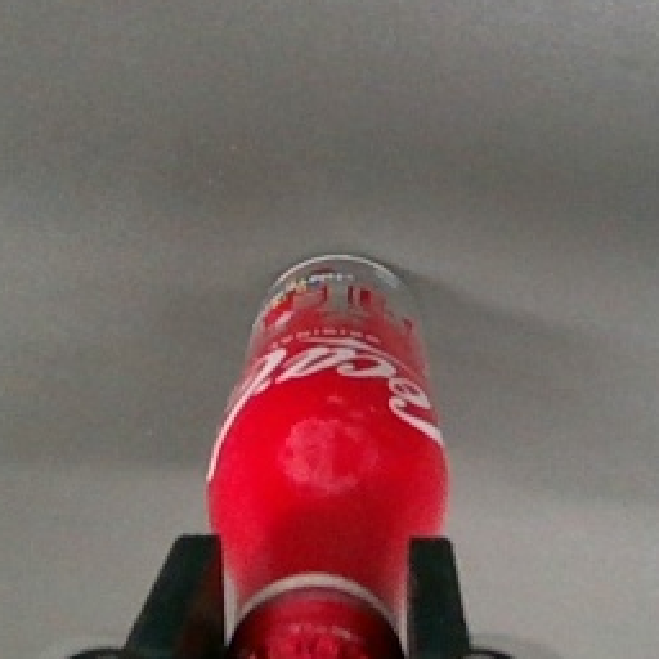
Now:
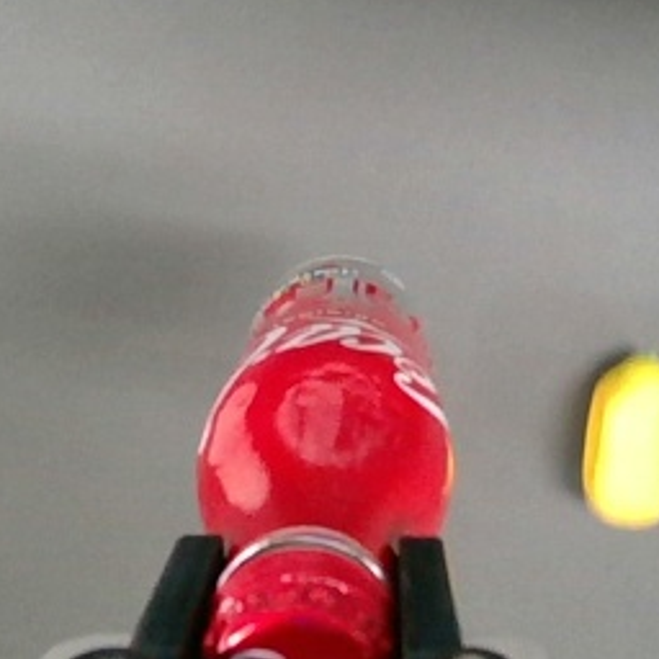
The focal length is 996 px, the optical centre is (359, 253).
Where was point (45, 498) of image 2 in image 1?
out of view
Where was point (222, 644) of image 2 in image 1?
moved
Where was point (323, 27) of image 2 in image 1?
[141, 329]
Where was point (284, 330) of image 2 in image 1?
moved
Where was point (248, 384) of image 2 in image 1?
moved
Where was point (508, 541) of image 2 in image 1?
out of view
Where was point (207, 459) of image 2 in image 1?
moved
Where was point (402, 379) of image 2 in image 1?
moved
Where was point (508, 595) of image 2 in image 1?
out of view
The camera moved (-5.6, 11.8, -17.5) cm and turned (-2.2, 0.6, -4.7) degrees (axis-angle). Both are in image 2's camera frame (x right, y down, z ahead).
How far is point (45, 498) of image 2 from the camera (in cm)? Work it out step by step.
Same point in image 1: out of view, so can't triangulate
Estimated depth ≈ 55.0 cm
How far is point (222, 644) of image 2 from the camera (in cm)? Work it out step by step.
Same point in image 1: it moved, so can't triangulate
Estimated depth ≈ 12.2 cm
